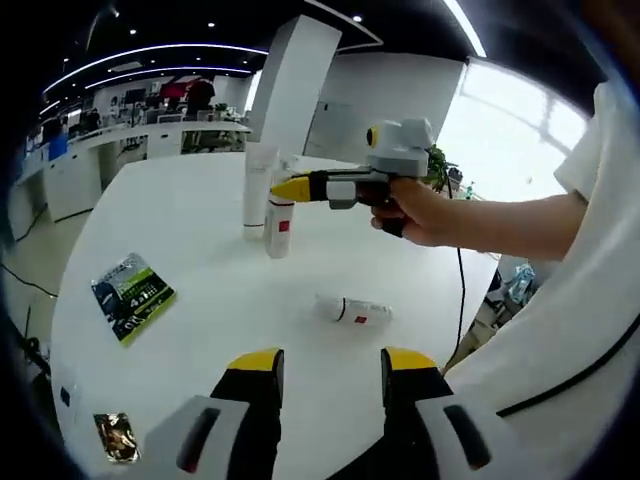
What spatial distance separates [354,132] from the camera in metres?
2.804

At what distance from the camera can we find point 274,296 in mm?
304

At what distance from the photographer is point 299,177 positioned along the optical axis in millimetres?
250

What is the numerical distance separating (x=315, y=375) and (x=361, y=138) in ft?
10.402

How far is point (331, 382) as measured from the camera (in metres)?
0.220

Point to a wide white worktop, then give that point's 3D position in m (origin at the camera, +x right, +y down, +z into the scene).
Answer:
[190,290], at (-0.204, 0.054, 0.258)

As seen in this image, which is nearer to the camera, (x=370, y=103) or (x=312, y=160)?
(x=312, y=160)

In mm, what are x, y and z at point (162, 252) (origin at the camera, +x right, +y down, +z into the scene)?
(-299, -2, 290)

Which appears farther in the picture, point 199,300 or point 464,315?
point 464,315

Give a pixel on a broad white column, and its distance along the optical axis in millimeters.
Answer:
(291,80), 1971 millimeters

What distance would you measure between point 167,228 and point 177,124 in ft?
9.015

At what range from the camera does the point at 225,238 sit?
0.376m

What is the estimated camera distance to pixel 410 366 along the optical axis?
0.082 meters

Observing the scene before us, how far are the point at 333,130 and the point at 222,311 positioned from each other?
3509mm

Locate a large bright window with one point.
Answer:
(506, 125)

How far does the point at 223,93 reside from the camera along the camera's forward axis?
394.7cm

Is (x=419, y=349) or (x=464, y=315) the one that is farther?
(x=464, y=315)

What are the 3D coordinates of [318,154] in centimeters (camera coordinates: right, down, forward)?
(-19.5, -172.4, 339.1)

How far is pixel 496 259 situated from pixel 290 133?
107.92 inches

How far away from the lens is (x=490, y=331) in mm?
1364
